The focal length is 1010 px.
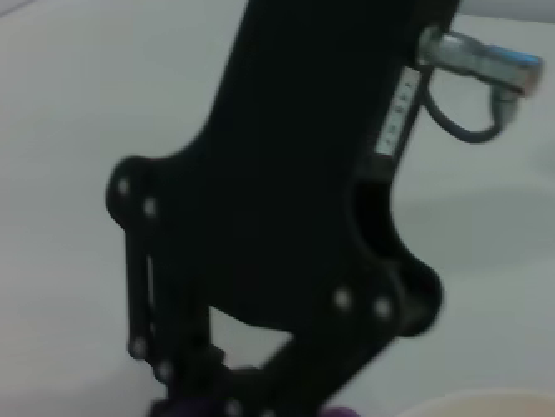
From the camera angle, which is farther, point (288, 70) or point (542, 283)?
point (542, 283)

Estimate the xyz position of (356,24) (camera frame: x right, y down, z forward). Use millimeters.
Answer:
(17, -40, 215)

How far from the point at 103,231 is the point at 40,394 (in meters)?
0.114

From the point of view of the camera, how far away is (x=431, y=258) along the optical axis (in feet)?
1.410

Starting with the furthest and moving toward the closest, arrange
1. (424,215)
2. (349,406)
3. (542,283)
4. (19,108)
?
(19,108)
(424,215)
(542,283)
(349,406)

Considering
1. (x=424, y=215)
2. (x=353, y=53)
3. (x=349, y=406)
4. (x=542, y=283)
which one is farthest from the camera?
(x=424, y=215)

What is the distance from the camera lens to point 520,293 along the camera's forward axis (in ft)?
1.337

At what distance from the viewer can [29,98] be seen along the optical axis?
0.577 meters

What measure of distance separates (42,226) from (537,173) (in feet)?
0.809

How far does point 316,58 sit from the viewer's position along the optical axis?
21.9 centimetres

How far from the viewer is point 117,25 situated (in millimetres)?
708

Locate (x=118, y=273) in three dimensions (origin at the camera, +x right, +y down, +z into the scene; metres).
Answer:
(-0.064, 0.026, 0.409)

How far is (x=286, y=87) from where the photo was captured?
0.221 m

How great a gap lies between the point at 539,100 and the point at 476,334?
0.883ft

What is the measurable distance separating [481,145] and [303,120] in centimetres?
33.7

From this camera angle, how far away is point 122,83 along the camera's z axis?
0.603 metres

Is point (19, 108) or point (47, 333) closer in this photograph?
point (47, 333)

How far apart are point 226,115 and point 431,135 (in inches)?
13.37

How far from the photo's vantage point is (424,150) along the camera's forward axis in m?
0.534

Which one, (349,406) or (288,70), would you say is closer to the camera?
(288,70)

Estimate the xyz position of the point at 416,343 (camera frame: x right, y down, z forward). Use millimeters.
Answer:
(51, 50, 373)

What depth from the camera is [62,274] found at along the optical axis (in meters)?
0.407

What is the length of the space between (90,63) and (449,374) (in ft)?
1.185
